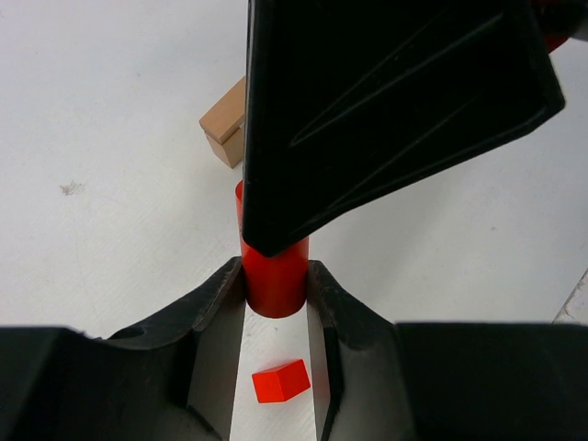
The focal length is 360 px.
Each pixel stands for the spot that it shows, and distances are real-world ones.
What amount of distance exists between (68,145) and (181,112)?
120mm

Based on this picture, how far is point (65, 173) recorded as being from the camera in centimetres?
35.8

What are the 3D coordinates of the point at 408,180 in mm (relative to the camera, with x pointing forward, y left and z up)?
(87, -28, 11)

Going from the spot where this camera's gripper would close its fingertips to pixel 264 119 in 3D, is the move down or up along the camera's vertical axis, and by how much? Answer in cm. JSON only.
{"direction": "up", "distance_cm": 4.0}

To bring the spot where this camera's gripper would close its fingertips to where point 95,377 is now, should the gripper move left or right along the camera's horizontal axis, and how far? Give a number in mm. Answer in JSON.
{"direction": "left", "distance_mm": 17}

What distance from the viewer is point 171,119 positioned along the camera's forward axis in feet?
1.22

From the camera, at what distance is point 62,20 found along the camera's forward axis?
0.40 meters

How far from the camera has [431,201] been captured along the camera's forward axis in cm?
35.8

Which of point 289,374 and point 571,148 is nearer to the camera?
point 289,374

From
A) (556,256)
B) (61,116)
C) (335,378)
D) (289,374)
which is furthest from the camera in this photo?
(61,116)

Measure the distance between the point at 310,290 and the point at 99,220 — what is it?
0.30 m

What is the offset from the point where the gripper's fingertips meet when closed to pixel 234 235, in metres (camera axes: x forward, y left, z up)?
(0.198, 0.048, 0.008)

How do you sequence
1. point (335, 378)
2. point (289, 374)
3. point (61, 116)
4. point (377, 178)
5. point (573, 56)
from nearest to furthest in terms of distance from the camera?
point (335, 378) → point (377, 178) → point (289, 374) → point (61, 116) → point (573, 56)

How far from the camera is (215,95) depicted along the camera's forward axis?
38.0cm

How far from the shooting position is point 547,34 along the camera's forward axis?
7.5 cm

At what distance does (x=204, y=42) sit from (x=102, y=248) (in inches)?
9.67

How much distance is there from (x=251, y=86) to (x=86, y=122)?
369mm

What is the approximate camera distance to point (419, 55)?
0.07 m

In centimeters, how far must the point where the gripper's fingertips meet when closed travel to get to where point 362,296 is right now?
20.7

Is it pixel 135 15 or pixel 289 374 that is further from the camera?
pixel 135 15

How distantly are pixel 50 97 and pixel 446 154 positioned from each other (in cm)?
43.0

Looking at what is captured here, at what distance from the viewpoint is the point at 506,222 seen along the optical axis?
35.4 cm

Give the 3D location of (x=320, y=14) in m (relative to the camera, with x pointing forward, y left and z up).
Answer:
(0.067, -0.006, 0.040)

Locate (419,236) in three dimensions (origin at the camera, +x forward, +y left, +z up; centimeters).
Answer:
(35.0, -12.6, -1.0)

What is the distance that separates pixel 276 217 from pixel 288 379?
247mm

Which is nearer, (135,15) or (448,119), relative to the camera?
(448,119)

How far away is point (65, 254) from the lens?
340 mm
